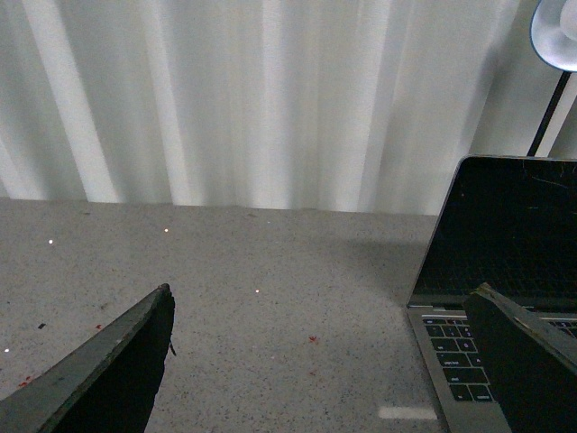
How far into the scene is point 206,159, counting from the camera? Around 59.7 cm.
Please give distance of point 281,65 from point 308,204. Around 24.1 cm.
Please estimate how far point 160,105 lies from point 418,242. Around 44.9 cm.
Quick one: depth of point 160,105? Around 53.9 cm.
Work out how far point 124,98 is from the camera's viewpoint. Around 55.9 cm.
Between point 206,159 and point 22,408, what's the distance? Around 56.4 cm.
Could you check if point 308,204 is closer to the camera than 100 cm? Yes.
